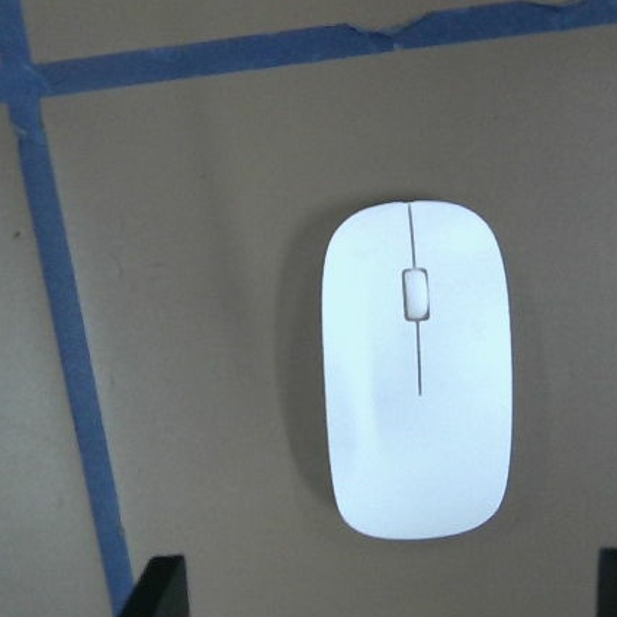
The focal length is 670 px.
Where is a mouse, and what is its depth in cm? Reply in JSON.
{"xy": [417, 349], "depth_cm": 20.2}
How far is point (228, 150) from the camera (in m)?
0.211
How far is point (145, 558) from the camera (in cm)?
24.2
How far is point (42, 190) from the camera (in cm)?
21.4
